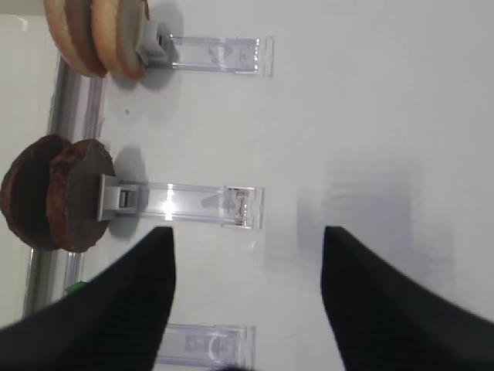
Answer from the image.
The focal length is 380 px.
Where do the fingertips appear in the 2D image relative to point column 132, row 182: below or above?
The fingertips appear below point column 132, row 182 in the 2D image.
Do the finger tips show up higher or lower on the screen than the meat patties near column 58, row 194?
The finger tips are lower in the picture.
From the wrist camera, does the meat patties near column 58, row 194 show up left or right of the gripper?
Pretty sure it's left.
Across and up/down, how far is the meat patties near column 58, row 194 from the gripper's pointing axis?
Move the gripper 5.2 inches to the left and 1.7 inches down.
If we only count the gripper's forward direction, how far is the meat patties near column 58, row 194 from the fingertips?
5.4 inches in the pointing direction.
